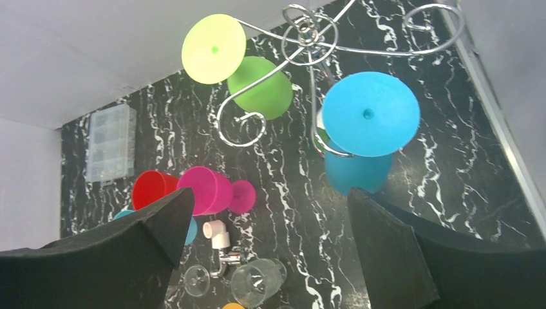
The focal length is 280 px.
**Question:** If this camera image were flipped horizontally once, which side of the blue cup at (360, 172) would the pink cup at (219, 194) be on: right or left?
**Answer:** right

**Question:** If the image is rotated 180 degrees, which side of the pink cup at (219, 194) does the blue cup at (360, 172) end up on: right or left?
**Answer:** left

